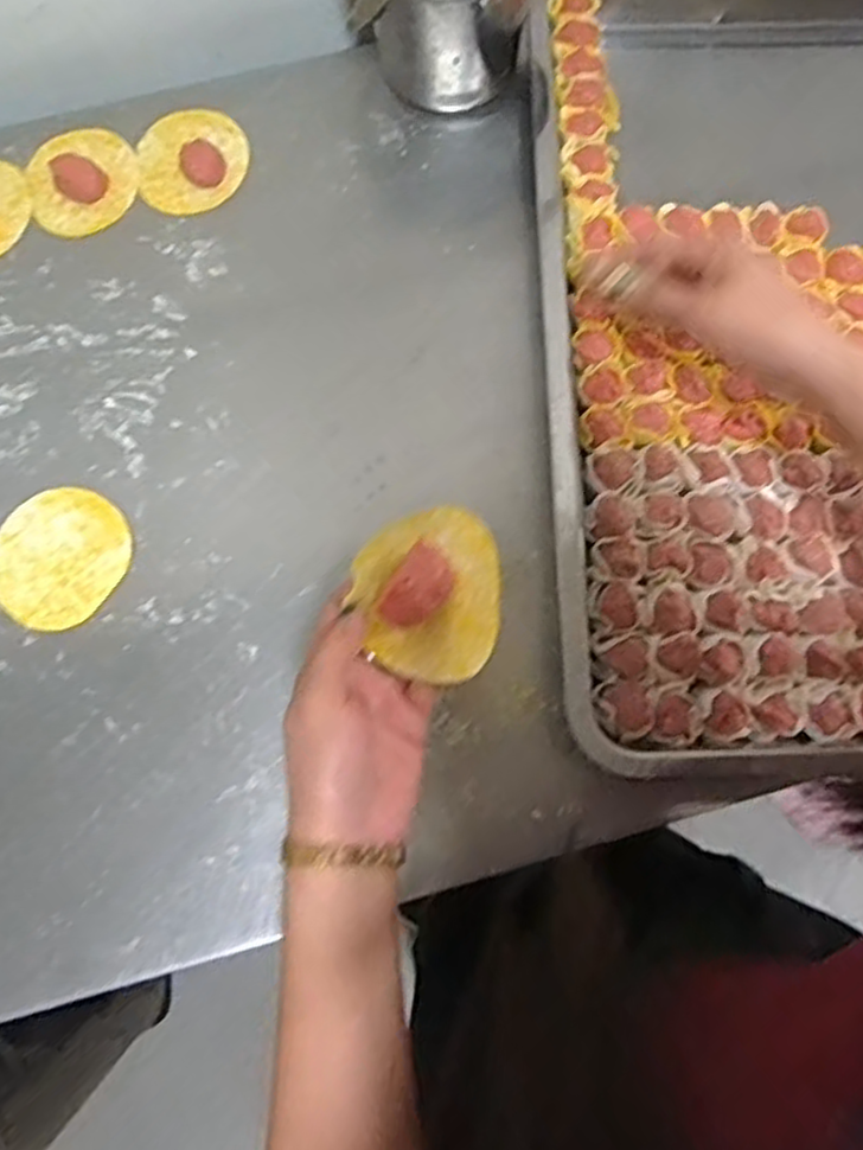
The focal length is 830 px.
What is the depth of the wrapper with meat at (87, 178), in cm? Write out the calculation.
Edges: (26, 181), (138, 181)
True span ≈ 8.3 cm
Span in pixels = 138 − 26 = 112 px
Distance = focal length × true span ÷ span in pixels = 830 × 8.3 ÷ 112 = 61.5 cm
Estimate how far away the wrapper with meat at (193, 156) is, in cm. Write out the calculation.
Edges: (136, 160), (251, 160)
True span ≈ 8.6 cm
Span in pixels = 251 − 136 = 115 px
Distance = focal length × true span ÷ span in pixels = 830 × 8.6 ÷ 115 = 62.1 cm
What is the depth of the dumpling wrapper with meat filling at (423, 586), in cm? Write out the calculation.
Edges: (439, 506), (439, 689)
True span ≈ 8.8 cm
Span in pixels = 689 − 506 = 183 px
Distance = focal length × true span ÷ span in pixels = 830 × 8.8 ÷ 183 = 39.9 cm
